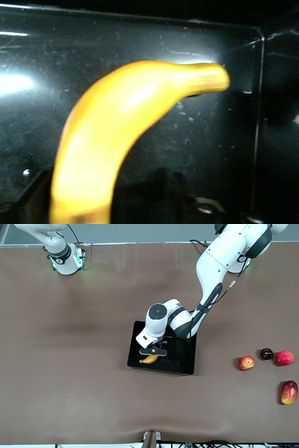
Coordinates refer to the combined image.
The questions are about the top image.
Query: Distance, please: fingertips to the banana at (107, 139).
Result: My estimate: 60 mm.
